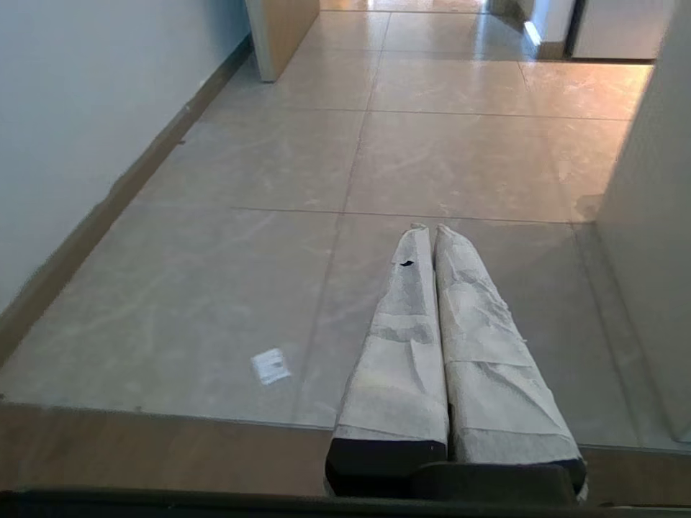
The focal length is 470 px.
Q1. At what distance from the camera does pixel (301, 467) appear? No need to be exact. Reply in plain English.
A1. 78 cm or so.

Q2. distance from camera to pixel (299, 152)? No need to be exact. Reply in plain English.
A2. Approximately 153 cm.

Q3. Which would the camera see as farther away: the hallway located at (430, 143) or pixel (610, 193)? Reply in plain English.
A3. The hallway located at (430, 143) is further away.

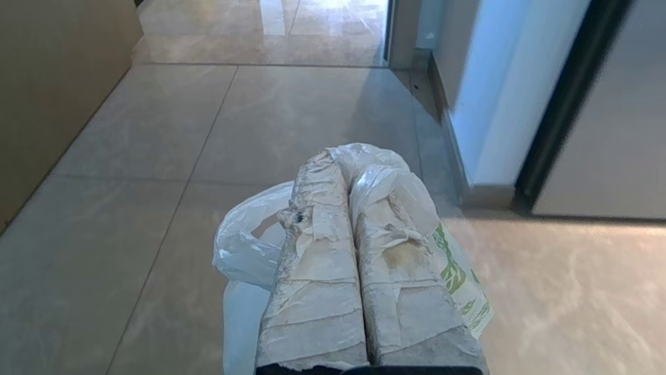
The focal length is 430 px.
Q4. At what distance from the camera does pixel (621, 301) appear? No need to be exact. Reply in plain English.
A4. 88 cm or so.

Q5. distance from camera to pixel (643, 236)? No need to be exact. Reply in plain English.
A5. Approximately 100 cm.

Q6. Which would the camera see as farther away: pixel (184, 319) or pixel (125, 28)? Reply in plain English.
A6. Pixel (125, 28) is further away.

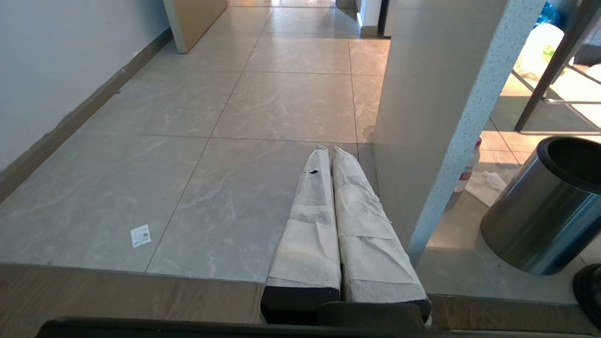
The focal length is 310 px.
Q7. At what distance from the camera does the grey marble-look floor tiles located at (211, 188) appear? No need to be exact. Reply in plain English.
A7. 107 cm or so.

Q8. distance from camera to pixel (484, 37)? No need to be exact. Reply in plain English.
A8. Approximately 38 cm.

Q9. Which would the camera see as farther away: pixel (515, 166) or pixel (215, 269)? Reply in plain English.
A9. Pixel (515, 166) is further away.

